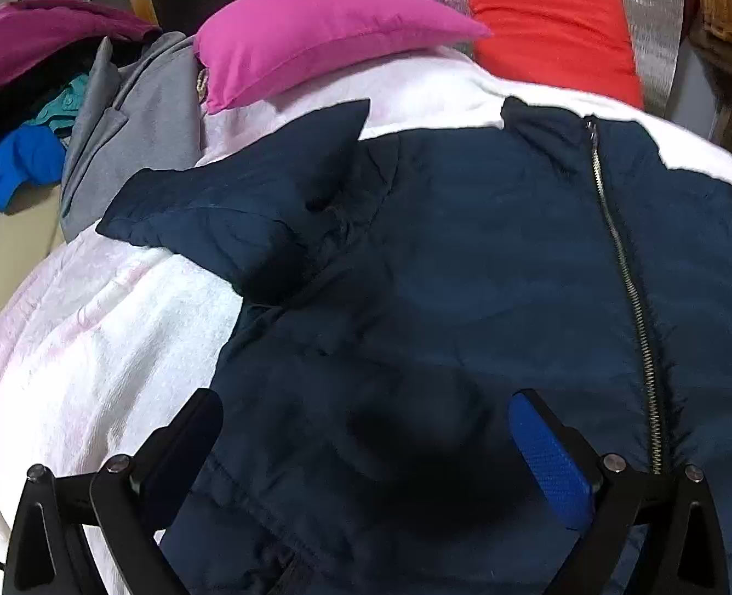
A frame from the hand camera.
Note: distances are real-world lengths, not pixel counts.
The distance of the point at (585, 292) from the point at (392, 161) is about 18 cm.
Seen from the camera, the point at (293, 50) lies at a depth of 31 cm.
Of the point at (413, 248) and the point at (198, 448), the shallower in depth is the point at (198, 448).
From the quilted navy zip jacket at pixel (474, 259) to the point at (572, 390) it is 10 cm.
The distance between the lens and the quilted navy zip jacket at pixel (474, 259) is 20 cm.
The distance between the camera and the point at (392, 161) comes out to 26 cm.
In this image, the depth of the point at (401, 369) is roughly 16 cm.
